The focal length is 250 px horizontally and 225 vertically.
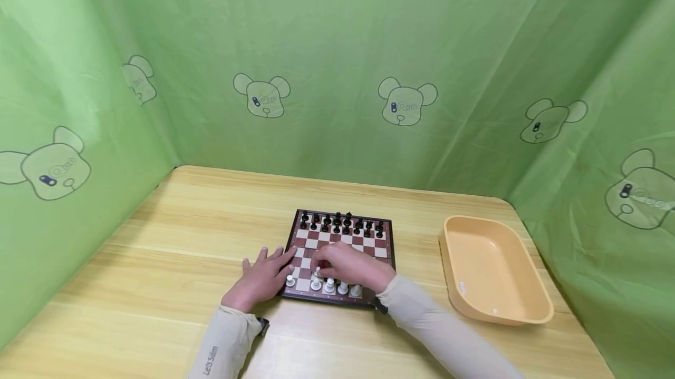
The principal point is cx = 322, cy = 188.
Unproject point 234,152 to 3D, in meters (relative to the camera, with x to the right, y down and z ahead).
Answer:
(-0.250, -0.113, 0.728)

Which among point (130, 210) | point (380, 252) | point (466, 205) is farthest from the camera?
point (466, 205)

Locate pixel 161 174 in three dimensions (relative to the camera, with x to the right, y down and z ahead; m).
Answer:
(-0.447, -0.041, 0.712)

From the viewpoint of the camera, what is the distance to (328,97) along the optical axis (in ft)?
1.884

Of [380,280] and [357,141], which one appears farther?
[357,141]

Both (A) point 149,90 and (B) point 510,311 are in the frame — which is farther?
(A) point 149,90

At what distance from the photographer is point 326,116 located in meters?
0.611

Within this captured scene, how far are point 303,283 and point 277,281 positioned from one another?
0.217ft

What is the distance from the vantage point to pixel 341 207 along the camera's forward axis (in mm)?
697

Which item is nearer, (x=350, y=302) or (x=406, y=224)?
(x=350, y=302)

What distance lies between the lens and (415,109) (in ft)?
1.858

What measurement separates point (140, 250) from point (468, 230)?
2.465 ft

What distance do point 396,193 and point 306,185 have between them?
266 millimetres

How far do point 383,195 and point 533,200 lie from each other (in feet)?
1.247

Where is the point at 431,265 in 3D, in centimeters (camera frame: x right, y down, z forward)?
(24.4, 19.0, 56.4)

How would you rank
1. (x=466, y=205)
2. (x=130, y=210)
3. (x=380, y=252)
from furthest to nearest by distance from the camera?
(x=466, y=205) > (x=130, y=210) > (x=380, y=252)

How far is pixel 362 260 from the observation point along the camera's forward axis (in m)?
0.423

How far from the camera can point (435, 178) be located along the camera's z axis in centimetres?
72.4

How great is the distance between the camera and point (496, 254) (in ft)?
1.907

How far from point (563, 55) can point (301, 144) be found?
1.841 feet

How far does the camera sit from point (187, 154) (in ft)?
2.479

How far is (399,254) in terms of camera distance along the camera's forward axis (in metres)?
0.586

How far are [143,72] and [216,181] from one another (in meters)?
0.327
